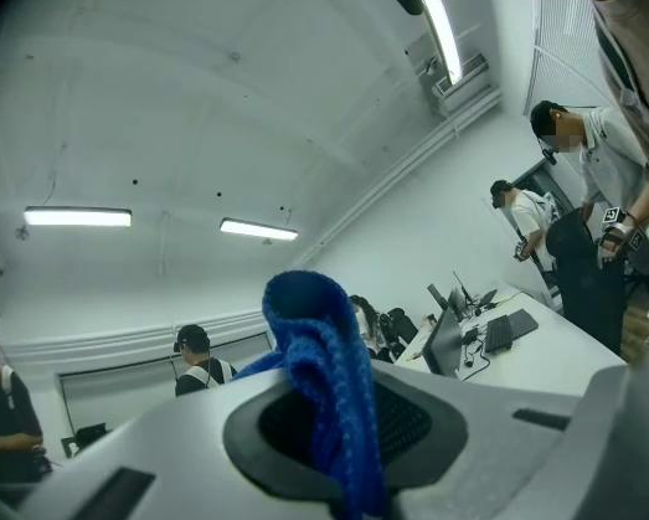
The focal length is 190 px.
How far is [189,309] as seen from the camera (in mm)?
2502

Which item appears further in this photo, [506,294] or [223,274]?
[223,274]

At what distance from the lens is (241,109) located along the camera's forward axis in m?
1.588

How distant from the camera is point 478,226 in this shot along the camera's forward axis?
2.114m

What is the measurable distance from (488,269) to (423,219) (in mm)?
1213

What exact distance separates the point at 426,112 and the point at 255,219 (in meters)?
3.286

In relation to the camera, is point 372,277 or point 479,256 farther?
point 372,277

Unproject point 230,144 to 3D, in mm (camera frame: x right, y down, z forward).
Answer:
(-1081, -1314, 1857)

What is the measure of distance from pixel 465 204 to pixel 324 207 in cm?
242.7

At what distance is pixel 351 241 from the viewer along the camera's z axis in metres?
3.501

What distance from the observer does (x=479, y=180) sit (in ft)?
6.729

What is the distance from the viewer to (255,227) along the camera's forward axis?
2.362 metres

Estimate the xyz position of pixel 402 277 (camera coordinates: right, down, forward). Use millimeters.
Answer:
(1270, 277, 2873)

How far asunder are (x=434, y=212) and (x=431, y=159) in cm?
88.3

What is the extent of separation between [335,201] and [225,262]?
236.2 centimetres

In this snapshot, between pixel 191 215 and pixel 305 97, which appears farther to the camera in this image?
pixel 191 215

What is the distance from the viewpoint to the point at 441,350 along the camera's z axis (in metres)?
0.682

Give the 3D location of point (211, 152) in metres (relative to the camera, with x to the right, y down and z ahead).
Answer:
(-1.291, -1.231, 1.827)

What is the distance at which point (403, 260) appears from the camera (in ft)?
9.387

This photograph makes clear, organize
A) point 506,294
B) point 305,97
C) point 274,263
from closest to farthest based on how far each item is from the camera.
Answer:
1. point 506,294
2. point 305,97
3. point 274,263

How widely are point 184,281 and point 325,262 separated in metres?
2.627

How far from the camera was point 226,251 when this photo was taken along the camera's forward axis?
3166mm

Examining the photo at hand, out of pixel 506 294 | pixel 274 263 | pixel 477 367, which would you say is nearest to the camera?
pixel 477 367
